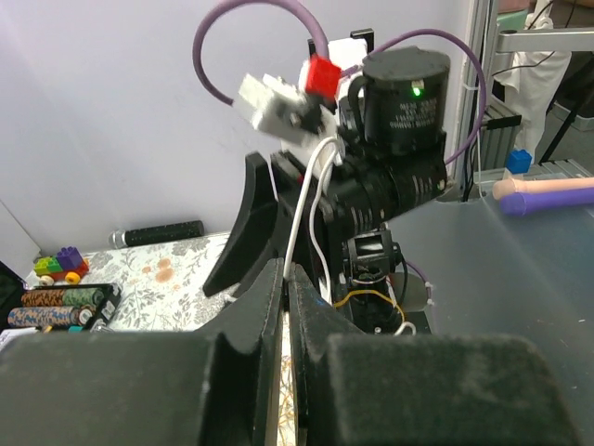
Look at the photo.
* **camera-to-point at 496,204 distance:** 77.2 centimeters
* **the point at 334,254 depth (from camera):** 25.8 centimeters
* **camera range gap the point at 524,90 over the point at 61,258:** 44.2 centimeters
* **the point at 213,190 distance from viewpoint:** 83.2 centimeters
